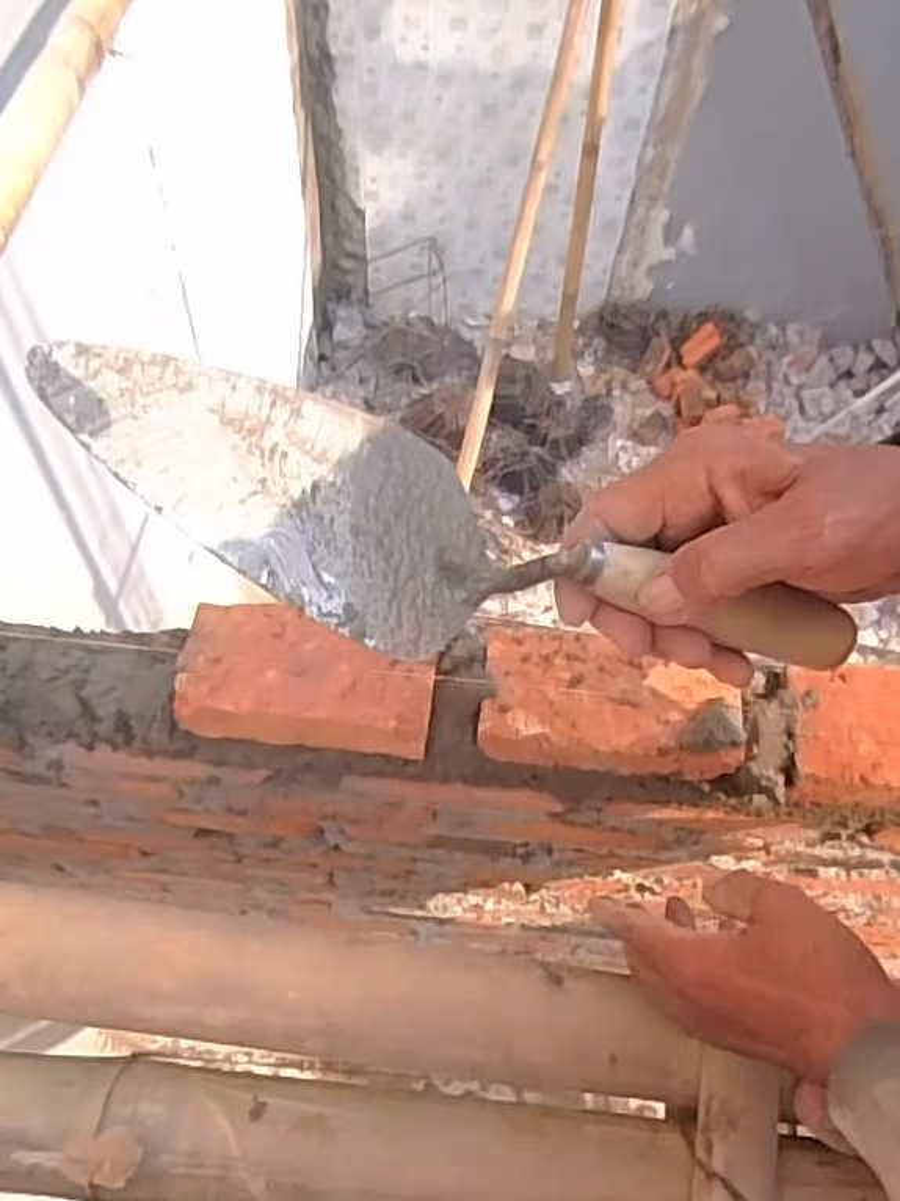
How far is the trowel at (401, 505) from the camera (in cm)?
34.2
